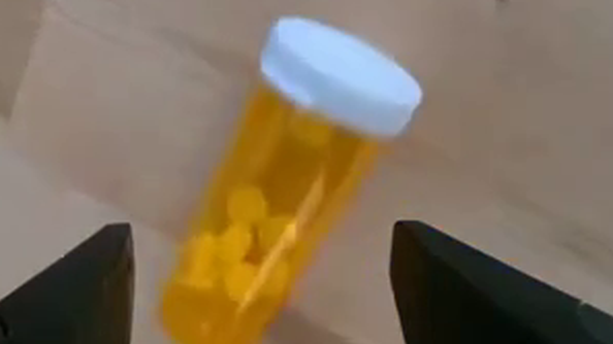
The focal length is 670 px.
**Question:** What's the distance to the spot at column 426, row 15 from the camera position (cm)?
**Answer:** 11.5 centimetres

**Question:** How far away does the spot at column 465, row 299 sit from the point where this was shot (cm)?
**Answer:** 8.6 centimetres

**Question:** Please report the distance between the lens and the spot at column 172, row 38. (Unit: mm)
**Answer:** 126 millimetres

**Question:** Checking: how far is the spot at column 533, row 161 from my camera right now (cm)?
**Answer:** 11.9 centimetres

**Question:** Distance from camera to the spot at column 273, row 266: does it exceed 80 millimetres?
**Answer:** yes

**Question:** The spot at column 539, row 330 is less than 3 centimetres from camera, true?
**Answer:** no

